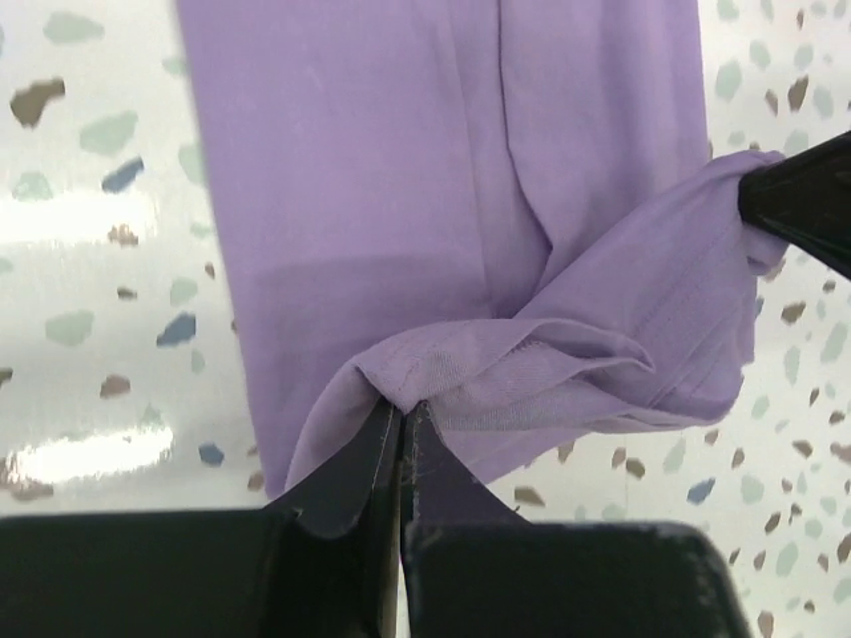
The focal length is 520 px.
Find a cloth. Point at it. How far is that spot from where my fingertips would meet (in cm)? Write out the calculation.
Where the fingertips would meet: pixel (405, 409), depth ≈ 14.8 cm
Cloth: pixel (476, 219), depth ≈ 22.5 cm
Forward = object depth − fingertip depth = 22.5 − 14.8 = 7.7 cm
Right of the fingertips ≈ 2.7 cm
Down from the fingertips ≈ -6.9 cm
Total distance = √(forward² + right² + down²) = √(7.7² + 2.7² + (-6.9)²) = 10.7 cm
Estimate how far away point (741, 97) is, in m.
0.27
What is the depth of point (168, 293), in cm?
18.9
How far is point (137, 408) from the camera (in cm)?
18.9
